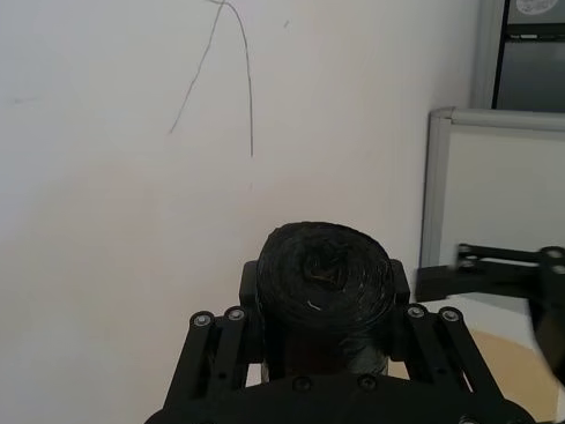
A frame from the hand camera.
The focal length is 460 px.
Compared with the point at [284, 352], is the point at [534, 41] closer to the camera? No.
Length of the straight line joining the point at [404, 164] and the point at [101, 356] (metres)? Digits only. 0.483
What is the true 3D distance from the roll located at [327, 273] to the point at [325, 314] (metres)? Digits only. 0.016
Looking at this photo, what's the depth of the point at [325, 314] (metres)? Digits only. 0.147
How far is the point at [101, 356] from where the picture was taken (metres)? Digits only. 0.277
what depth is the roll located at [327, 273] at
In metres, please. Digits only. 0.157
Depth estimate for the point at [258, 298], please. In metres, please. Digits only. 0.156
